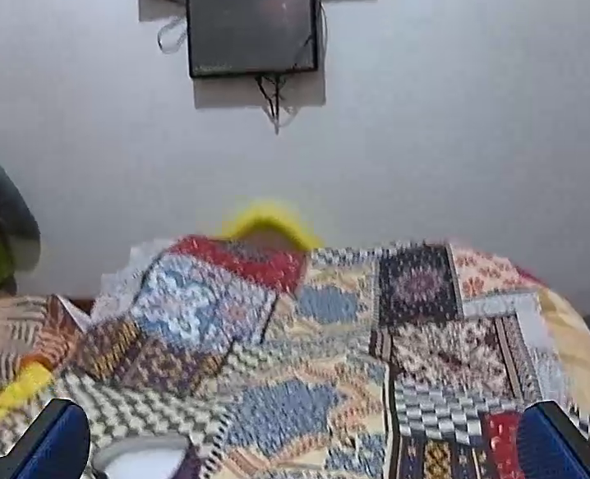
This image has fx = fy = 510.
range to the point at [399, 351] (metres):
0.6
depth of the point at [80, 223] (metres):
1.7
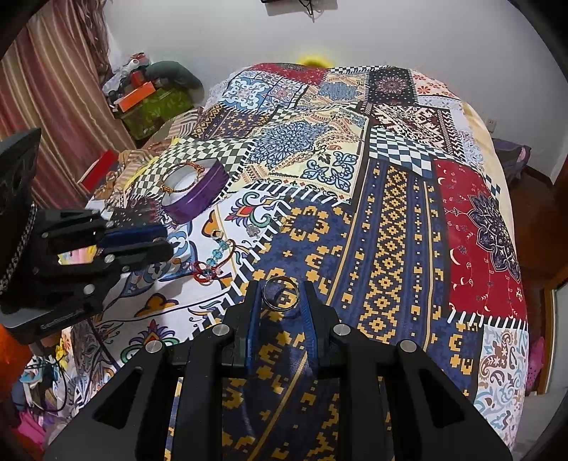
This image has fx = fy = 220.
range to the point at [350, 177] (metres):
0.2
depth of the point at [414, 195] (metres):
0.2
